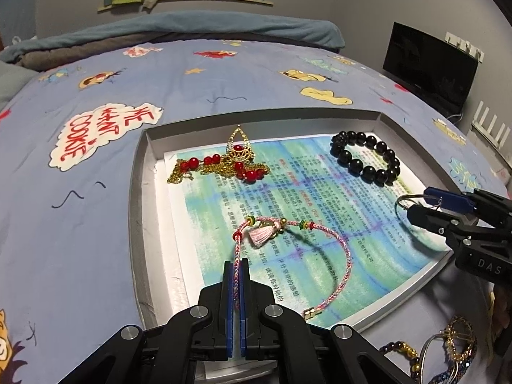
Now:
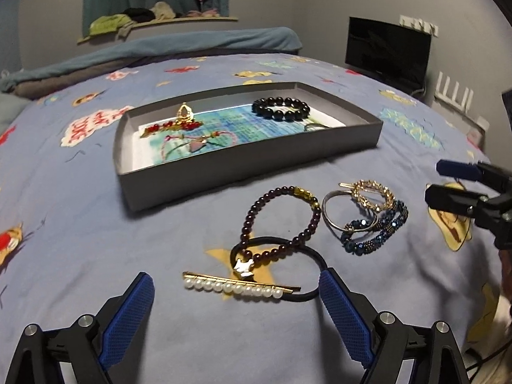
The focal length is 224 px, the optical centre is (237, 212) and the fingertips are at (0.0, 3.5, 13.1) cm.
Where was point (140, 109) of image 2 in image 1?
[170, 127]
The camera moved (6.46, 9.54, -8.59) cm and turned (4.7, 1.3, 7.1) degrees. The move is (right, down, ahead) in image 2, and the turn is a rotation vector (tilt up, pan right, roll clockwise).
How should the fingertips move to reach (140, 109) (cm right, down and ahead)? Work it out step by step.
In image 1: (170, 127)
Lens distortion: too large to triangulate
Depth ≈ 27.3 cm
Right of the camera ≈ -13.7 cm
Down from the camera ≈ -14.8 cm
Offset = (right, down, depth) − fingertips = (-13.7, -14.8, 27.3) − (0.0, 3.5, 13.1) = (-13.7, -18.3, 14.2) cm
Between the fingers? no
